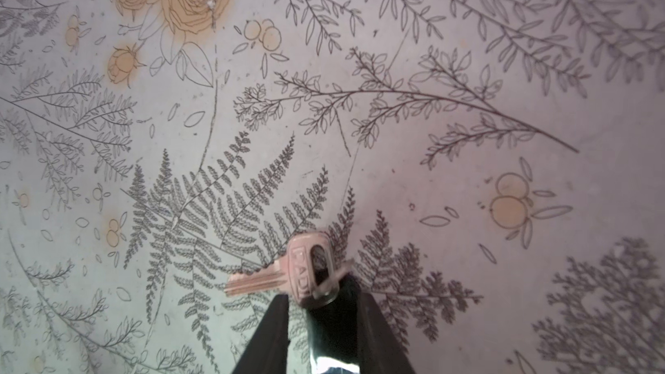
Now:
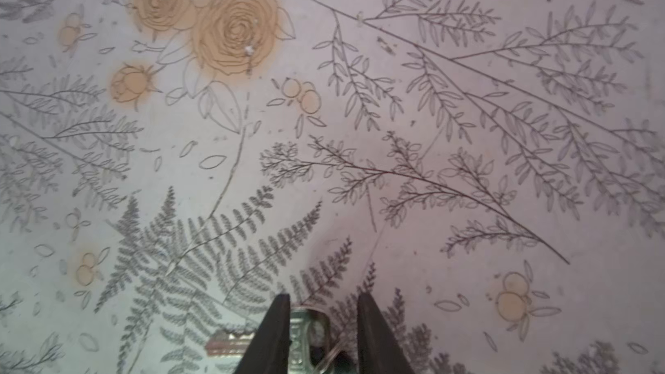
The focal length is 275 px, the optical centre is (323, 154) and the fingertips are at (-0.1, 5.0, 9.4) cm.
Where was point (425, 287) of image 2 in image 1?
[407, 205]
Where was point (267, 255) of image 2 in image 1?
[251, 197]
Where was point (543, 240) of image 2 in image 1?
[541, 130]
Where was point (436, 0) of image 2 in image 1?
out of view
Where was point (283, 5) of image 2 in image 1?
out of view
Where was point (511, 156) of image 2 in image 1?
[491, 42]
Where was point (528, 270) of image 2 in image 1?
[526, 168]
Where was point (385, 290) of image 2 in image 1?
[367, 213]
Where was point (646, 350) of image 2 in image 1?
out of view
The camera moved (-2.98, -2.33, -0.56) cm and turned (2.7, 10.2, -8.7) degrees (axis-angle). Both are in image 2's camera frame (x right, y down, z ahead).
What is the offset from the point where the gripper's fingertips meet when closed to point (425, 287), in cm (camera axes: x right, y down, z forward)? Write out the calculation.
Same point in image 1: (407, 205)
Lens distortion: small
With the camera's turn undone = (407, 205) rotated by (-2.7, -10.2, 8.7) degrees = (347, 225)
Shift in x = 347 - 425 = -78 px
Pixels from centre = 347 - 323 = 24 px
Depth = (focal length × move right - pixels from centre × move ahead) / shift = (275 × (-2.98) - 24 × (-0.56)) / (-78) = (-819.5 - (-13.44)) / (-78) = -806.06 / (-78) = 10.3 cm
Right of the camera ≈ 3.8 cm
Down from the camera ≈ 4.7 cm
From the fingertips = (right, down, depth) - fingertips = (3.8, 4.7, 10.3) - (-0.1, 5.0, 9.4) = (3.9, -0.3, 0.9) cm
If I closed now, would that point be between the fingertips? maybe
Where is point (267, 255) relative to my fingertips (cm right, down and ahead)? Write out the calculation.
Same point in image 1: (251, 197)
Lens distortion: small
With the camera's turn undone = (251, 197) rotated by (-2.7, -10.2, 8.7) degrees = (188, 198)
Shift in x = 188 - 267 = -79 px
Pixels from centre = 188 - 323 = -135 px
Depth = (focal length × move right - pixels from centre × move ahead) / shift = (275 × (-2.98) - (-135) × (-0.56)) / (-79) = (-819.5 - 75.6) / (-79) = -895.1 / (-79) = 11.3 cm
Right of the camera ≈ -2.3 cm
Down from the camera ≈ 3.9 cm
From the fingertips = (right, down, depth) - fingertips = (-2.3, 3.9, 11.3) - (-0.1, 5.0, 9.4) = (-2.2, -1.1, 1.9) cm
If I closed now, would that point be between the fingertips? no
